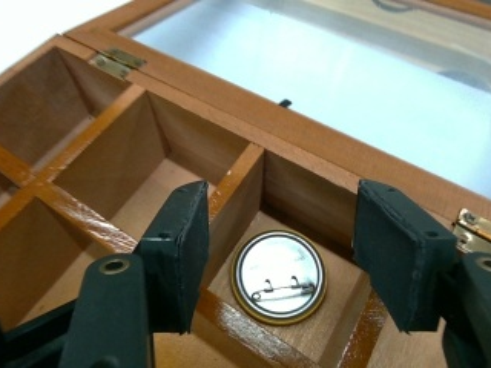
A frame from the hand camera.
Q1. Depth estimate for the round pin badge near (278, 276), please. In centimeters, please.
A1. 14.7

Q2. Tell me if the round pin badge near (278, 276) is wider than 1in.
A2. Yes.

